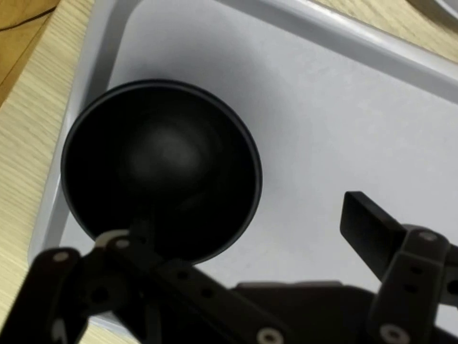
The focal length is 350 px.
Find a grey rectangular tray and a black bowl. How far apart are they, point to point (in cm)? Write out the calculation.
Grey rectangular tray: pixel (361, 110), depth: about 24.6 cm
Black bowl: pixel (161, 161), depth: about 25.8 cm
Difference across the image: about 14.6 cm
Depth difference = 25.8 - 24.6 = 1.2 cm
Straight-line distance = sqrt(difference across the image^2 + depth difference^2) = sqrt(14.6^2 + 1.2^2) = 14.6 cm
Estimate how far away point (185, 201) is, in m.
0.260
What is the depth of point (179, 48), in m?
0.242
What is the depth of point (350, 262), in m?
0.290
